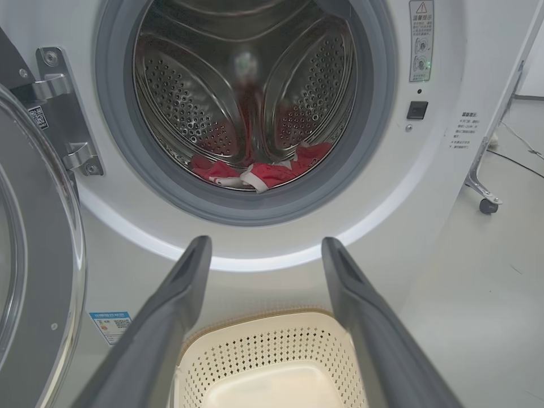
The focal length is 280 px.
Q1. How far back from the lens is the spot at pixel (287, 121)? Answer in centimeters.
A1. 65.5 centimeters

Q2. Depth reading at the spot at pixel (539, 272)? Answer in centimeters.
A2. 73.5 centimeters

Q3. Is the spot at pixel (463, 277) nearer to the point the photo was taken from than the spot at pixel (263, 253)? Answer yes or no.
A3. no

Q4. I need to know which of the spot at pixel (230, 25) and the spot at pixel (394, 191) is farther from the camera.
A4. the spot at pixel (230, 25)

Q5. Please report the distance between the lens and the spot at pixel (440, 192). Answer in centimeters.
A5. 36.9 centimeters

